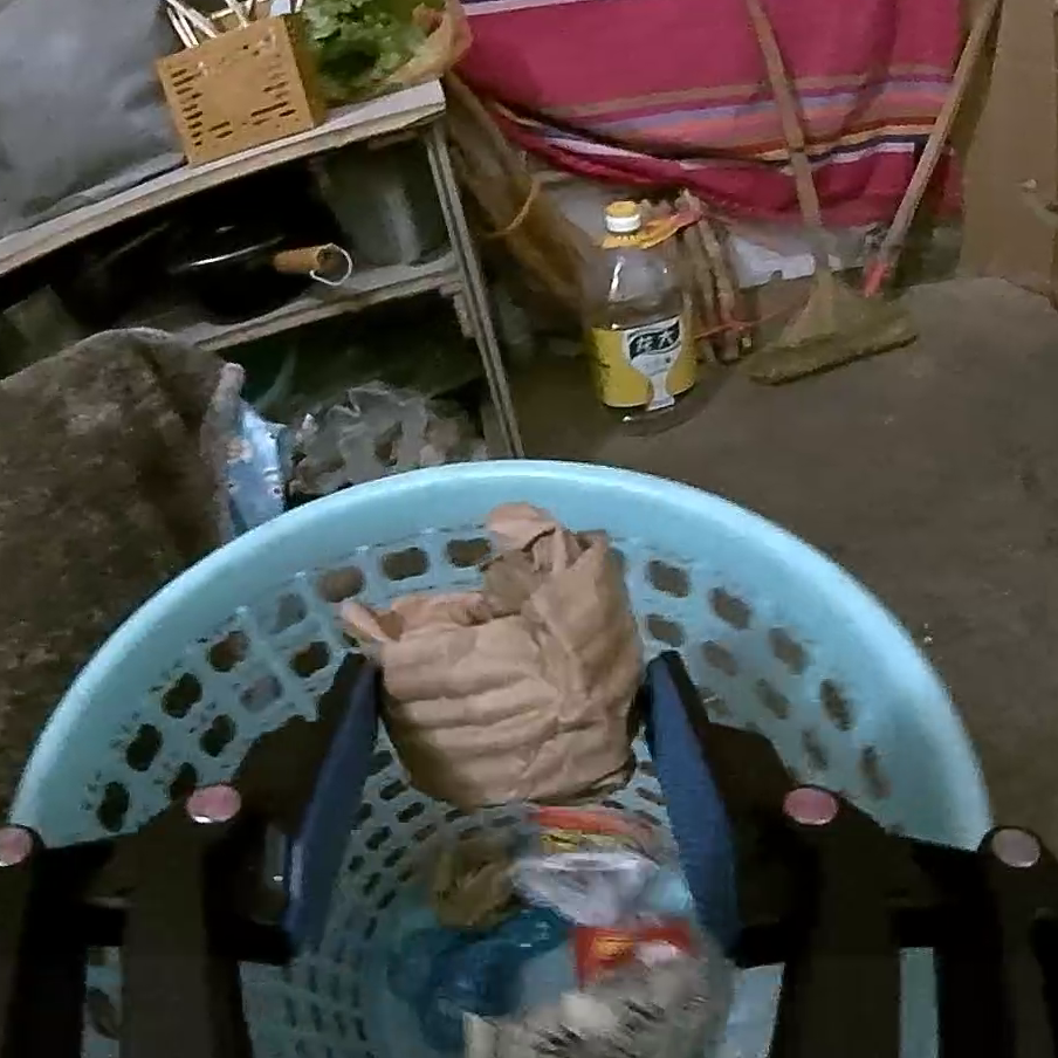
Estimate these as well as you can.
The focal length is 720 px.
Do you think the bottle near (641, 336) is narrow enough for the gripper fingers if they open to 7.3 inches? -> Yes
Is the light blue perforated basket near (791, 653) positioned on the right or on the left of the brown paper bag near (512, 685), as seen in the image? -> Right
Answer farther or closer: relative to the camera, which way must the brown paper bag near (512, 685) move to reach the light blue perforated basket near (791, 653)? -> Farther
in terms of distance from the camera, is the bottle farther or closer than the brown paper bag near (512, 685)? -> Farther
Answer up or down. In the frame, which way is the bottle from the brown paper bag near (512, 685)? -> Up
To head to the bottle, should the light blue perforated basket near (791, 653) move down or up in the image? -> Up
